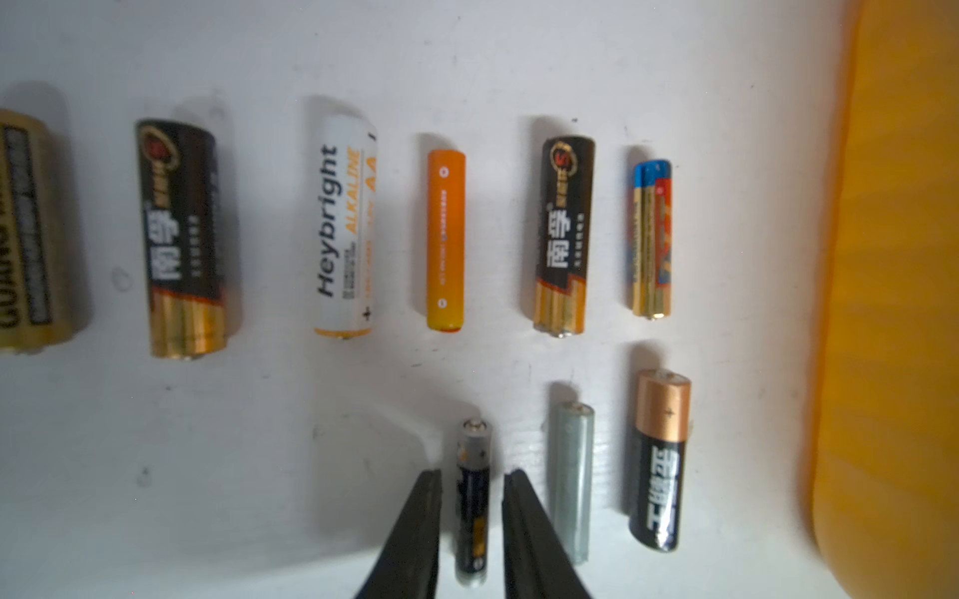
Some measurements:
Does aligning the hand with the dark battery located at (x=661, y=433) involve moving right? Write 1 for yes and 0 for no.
1
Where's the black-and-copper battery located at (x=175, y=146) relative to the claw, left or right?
left
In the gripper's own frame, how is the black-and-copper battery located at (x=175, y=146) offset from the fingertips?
left by 64 mm; up by 82 mm; forward by 15 mm
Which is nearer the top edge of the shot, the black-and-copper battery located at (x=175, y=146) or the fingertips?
the black-and-copper battery located at (x=175, y=146)
